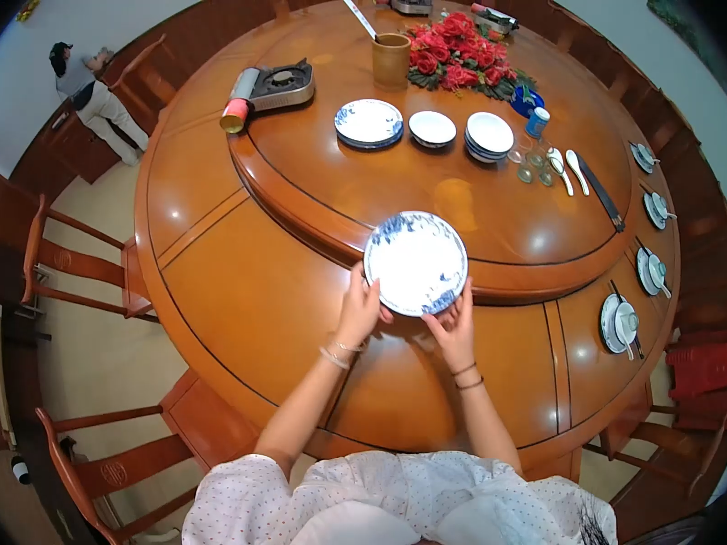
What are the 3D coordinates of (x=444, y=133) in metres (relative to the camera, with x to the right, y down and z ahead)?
(0.187, -0.322, 0.568)

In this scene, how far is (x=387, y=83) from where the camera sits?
663mm

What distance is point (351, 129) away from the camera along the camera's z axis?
1.951 feet

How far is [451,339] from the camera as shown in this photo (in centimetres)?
38.9

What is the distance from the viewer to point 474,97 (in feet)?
2.231

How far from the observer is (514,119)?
0.647m

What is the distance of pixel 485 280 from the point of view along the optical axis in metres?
0.504

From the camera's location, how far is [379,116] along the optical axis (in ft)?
1.983

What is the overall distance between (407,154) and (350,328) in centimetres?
43.4

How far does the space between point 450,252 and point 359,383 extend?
1.001 feet

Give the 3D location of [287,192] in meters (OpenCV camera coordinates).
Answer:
(-0.168, -0.180, 0.593)

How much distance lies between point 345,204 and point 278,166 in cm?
21.5

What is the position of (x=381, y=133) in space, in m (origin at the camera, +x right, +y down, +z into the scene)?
(0.044, -0.322, 0.588)

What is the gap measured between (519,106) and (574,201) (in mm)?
331

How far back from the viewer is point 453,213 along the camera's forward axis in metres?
0.546

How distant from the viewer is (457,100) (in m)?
0.677

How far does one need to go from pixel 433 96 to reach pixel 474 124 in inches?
9.69

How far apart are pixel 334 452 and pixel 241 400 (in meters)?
0.232
